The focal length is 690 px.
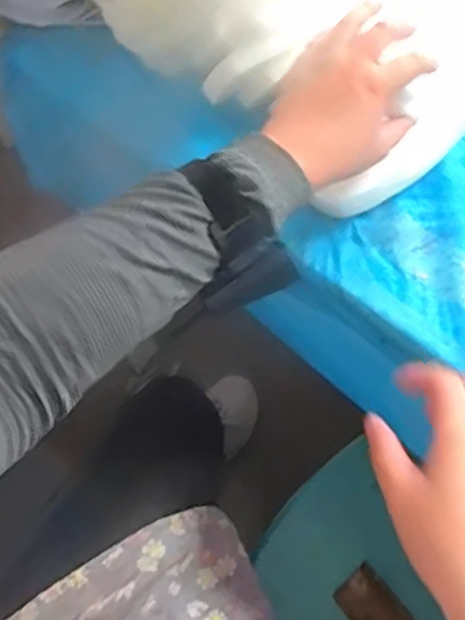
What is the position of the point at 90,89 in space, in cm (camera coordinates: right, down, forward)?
(-16.3, -25.4, 78.4)

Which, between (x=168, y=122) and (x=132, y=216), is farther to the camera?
(x=168, y=122)

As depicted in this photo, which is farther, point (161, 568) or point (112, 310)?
point (161, 568)

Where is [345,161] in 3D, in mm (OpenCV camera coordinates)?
(80, -105, 473)

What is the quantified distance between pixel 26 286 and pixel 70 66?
44.1 cm

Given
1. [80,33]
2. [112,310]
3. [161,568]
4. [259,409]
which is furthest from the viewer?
[259,409]

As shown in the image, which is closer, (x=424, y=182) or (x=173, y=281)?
(x=173, y=281)

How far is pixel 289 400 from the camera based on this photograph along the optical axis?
4.270ft

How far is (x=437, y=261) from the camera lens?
558 millimetres

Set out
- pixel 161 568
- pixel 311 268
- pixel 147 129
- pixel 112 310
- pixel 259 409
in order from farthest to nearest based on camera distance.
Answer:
pixel 259 409, pixel 147 129, pixel 161 568, pixel 311 268, pixel 112 310

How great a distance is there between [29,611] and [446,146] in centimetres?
51.7

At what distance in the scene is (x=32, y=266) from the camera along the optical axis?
407 mm

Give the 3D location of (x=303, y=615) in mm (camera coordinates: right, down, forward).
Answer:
(73, 296, 730)

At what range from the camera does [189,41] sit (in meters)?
0.604

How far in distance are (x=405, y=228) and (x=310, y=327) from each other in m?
0.136

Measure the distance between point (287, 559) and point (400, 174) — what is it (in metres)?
0.425

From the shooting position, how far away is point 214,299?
19.23 inches

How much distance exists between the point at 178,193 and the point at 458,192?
28.2 centimetres

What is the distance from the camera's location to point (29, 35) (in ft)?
2.364

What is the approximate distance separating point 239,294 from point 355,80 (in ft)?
0.564

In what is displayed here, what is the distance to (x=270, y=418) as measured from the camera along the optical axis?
1.304 meters

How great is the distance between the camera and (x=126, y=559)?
2.085 feet

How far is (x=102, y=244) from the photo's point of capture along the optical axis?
1.350ft
